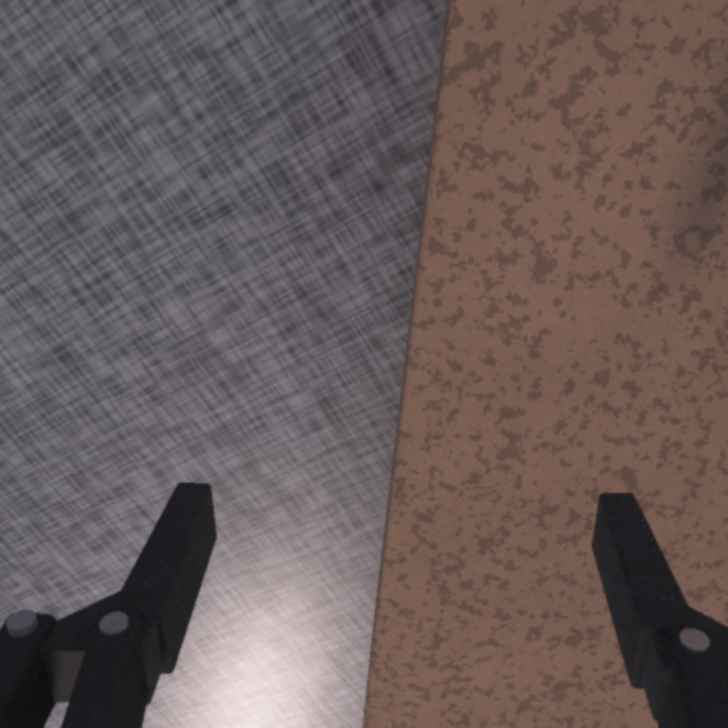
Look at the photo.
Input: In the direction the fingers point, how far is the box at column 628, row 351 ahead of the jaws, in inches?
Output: about 1.2 in
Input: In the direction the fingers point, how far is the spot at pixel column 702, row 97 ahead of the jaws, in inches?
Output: about 1.2 in
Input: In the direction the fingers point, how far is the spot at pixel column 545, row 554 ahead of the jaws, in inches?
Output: about 1.3 in
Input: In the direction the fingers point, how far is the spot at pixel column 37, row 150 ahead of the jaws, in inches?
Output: about 4.2 in
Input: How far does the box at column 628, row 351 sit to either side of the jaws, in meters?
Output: 0.050 m to the right
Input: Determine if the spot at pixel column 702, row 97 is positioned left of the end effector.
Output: no
